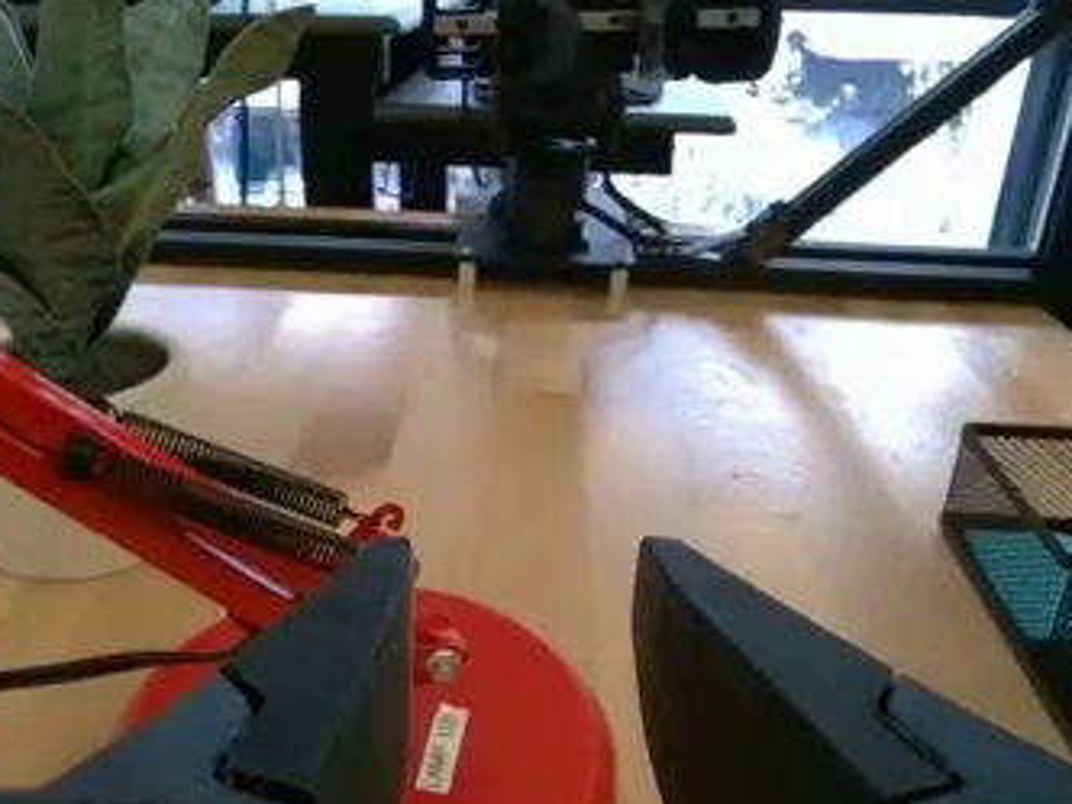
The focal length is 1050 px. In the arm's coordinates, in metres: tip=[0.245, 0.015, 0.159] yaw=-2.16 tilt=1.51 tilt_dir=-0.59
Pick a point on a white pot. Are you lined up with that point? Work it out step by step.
White pot: pixel (40, 544)
Going straight down, the gripper lands: below the image
Error right in the image ~ -0.160 m
Error up in the image ~ 0.256 m
Image right, in the arm's axes = (cos(yaw), sin(yaw)) = (cos(-2.16), sin(-2.16)) = (-0.556, -0.831)
Image up, in the arm's axes = (-sin(yaw), cos(yaw)) = (0.831, -0.556)
Move = error right * image right + error up * image up = -0.160 * (-0.556, -0.831) + 0.256 * (0.831, -0.556) = (0.302, -0.009) m
Goal = tip + move = (0.245, 0.015) + (0.302, -0.009) = (0.547, 0.006) m
Distance to move = sqrt(0.302**2 + (-0.009)**2) = 0.302 m
Lined up (within 0.02 m)? 0.302 >= 0.02, so no
